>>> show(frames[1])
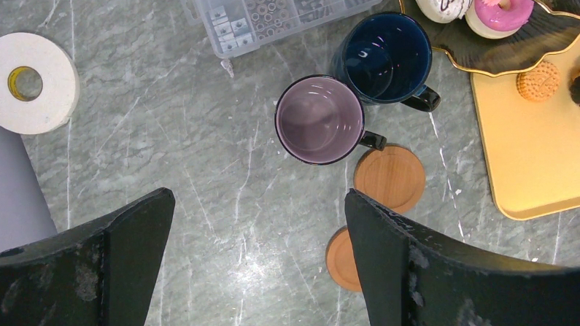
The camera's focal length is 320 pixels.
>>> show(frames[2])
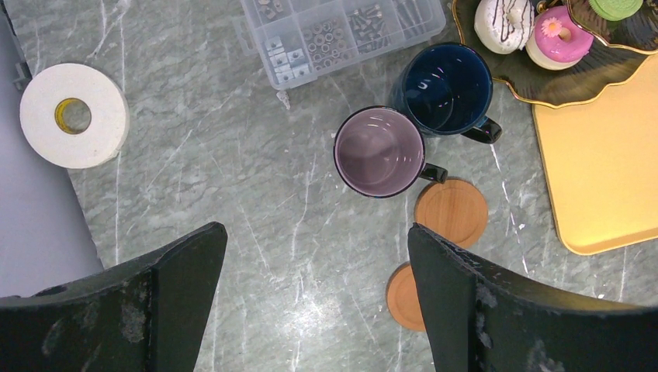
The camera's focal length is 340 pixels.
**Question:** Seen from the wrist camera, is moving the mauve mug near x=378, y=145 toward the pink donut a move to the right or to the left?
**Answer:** Right.

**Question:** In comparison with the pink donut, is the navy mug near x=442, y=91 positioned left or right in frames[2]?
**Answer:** Left.

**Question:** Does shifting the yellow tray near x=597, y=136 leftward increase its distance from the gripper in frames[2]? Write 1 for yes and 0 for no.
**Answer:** 0

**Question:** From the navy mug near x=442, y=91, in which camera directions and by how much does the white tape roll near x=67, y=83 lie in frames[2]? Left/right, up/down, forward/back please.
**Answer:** Left 43.8 cm, up 0.6 cm, back 1.4 cm.

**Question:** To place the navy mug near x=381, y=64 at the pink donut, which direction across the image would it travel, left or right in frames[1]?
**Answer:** Right.

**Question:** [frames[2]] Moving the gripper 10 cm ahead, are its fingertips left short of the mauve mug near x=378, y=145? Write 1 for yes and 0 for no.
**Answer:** 1

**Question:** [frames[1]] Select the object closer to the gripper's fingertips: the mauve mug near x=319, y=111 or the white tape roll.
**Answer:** The mauve mug.

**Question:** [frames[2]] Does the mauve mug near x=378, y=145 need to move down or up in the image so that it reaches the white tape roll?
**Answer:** Up.

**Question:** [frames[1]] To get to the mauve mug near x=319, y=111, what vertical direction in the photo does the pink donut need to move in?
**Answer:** Down.

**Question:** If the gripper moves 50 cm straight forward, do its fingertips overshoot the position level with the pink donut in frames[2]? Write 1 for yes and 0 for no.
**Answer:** 1

